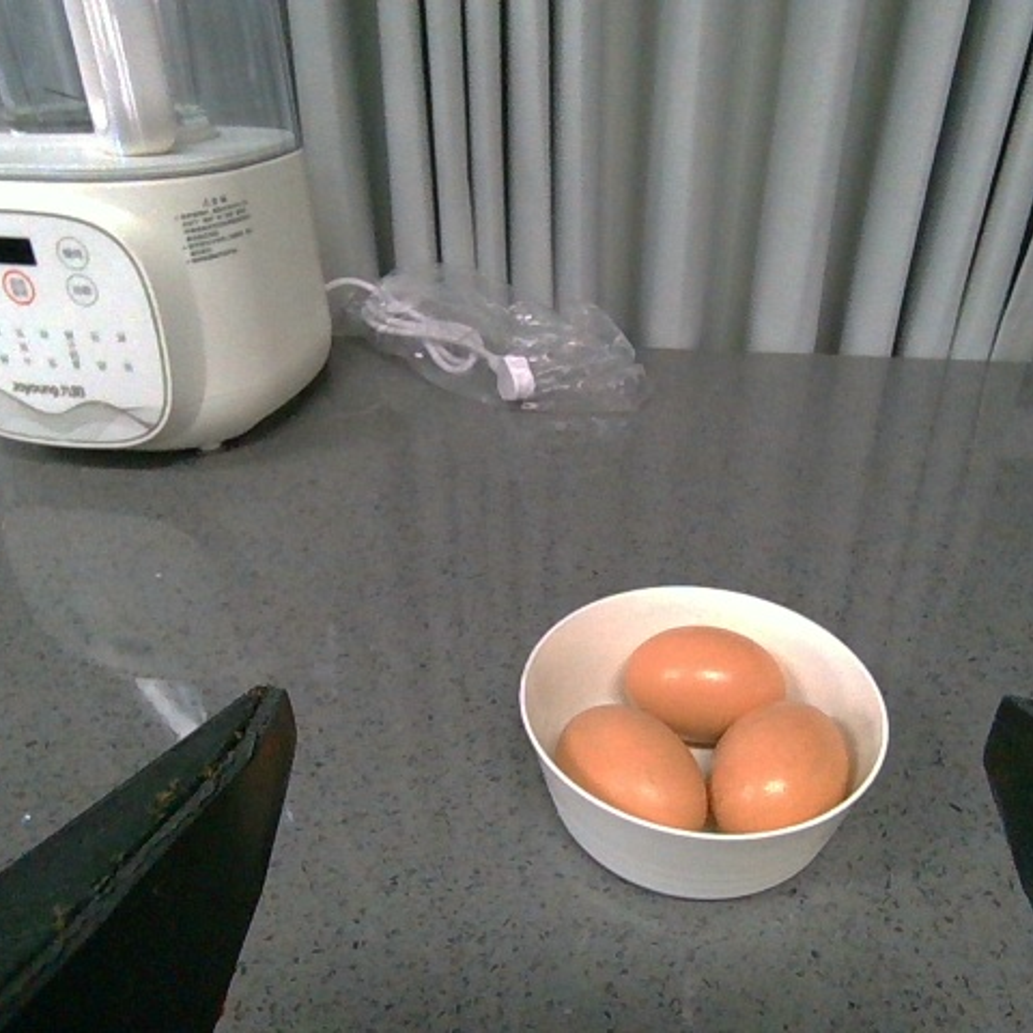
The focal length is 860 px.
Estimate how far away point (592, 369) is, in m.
0.607
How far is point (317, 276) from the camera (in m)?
0.581
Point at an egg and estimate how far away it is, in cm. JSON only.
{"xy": [614, 752], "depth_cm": 26.6}
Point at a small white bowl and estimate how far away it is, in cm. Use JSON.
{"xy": [571, 676], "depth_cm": 30.8}
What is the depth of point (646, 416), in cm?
59.6
